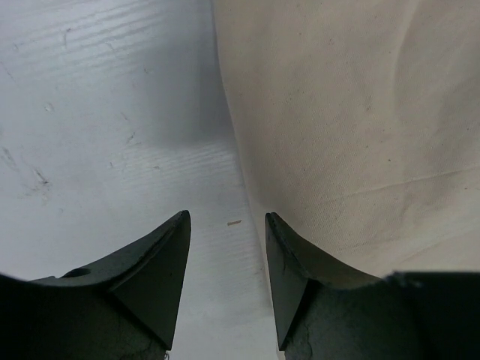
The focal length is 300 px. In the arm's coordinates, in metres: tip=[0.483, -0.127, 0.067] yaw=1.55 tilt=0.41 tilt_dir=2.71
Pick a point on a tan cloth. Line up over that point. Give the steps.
Tan cloth: at (354, 94)
Spot straight below the gripper: (219, 173)
Gap right in the picture ≈ 0.082 m
Gap up in the picture ≈ 0.049 m
Picture right, in the arm's axes = (cos(yaw), sin(yaw)) = (cos(1.55), sin(1.55)) = (0.021, 1.000)
Picture up, in the arm's axes = (-sin(yaw), cos(yaw)) = (-1.000, 0.021)
Move = gap right × picture right + gap up × picture up = 0.082 × (0.021, 1.000) + 0.049 × (-1.000, 0.021) = (-0.047, 0.083) m
Target = tip + move = (0.483, -0.127) + (-0.047, 0.083) = (0.436, -0.044) m
Distance to move = √((-0.047)² + 0.083²) = 0.095 m
Already lined up (within 0.02 m)? 0.095 ≥ 0.02, so no
